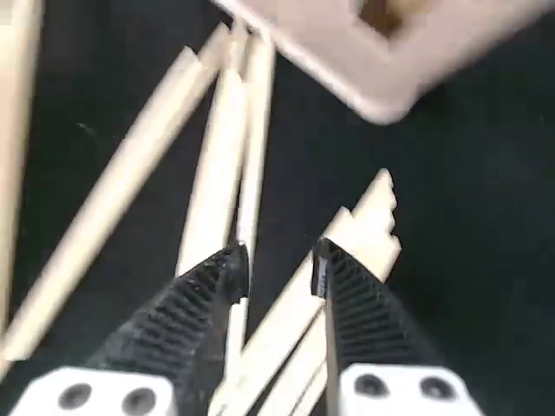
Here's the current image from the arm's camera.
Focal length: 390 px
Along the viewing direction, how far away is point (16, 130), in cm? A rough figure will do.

20 centimetres

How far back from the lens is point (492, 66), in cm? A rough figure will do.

23 centimetres

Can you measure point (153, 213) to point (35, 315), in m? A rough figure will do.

0.07 metres

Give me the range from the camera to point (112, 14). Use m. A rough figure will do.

0.21 metres

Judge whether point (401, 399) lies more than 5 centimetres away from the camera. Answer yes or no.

yes

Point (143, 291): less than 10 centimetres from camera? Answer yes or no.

no

